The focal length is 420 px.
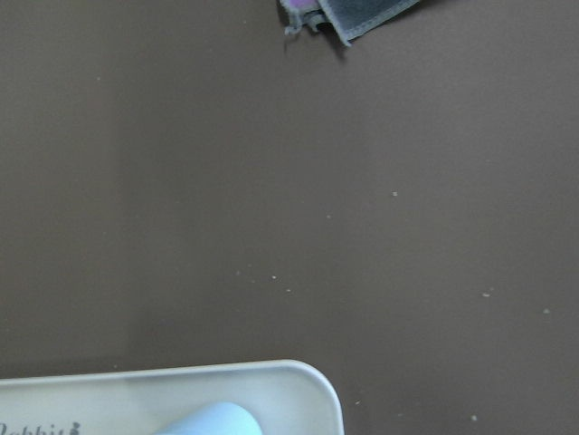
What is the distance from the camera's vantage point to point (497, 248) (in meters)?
0.262

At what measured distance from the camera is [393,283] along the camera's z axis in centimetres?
27.2

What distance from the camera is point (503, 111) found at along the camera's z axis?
0.860ft

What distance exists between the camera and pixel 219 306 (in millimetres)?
289

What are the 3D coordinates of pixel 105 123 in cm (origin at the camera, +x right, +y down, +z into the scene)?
(-13.4, -6.7, 30.4)

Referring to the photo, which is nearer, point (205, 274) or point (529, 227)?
point (529, 227)

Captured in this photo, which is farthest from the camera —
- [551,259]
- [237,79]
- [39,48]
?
[39,48]

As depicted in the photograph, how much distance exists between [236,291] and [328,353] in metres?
0.075

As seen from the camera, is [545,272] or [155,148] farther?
[155,148]

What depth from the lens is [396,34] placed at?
27.2 cm

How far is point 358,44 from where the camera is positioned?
10.88 inches

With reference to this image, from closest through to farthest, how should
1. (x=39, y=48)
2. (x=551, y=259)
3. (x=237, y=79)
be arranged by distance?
(x=551, y=259) < (x=237, y=79) < (x=39, y=48)

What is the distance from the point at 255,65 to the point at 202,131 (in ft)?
0.192

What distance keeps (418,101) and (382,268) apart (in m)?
0.110

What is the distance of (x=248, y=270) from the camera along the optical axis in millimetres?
286

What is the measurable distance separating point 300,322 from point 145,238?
12.5 centimetres

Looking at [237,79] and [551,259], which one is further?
[237,79]

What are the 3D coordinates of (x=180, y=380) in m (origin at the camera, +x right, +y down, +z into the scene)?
(-0.076, 0.114, 0.290)

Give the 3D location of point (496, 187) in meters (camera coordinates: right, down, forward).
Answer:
(0.129, -0.018, 0.262)

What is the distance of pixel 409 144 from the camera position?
0.271 metres

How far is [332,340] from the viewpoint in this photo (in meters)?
0.277

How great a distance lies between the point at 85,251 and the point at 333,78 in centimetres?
21.5

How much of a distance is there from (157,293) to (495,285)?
225mm
